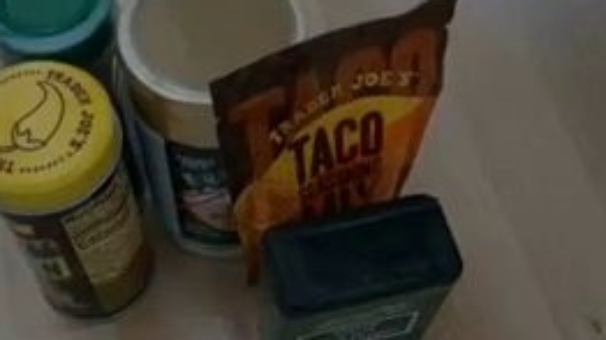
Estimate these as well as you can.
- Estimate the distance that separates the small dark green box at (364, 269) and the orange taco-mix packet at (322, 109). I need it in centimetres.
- About 5.2 centimetres.
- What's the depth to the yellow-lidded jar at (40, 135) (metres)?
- It's 0.222 metres away.
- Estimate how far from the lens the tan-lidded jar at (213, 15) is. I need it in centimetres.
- Estimated at 23.8 centimetres.
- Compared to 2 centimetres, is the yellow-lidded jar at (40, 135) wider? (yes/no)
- yes
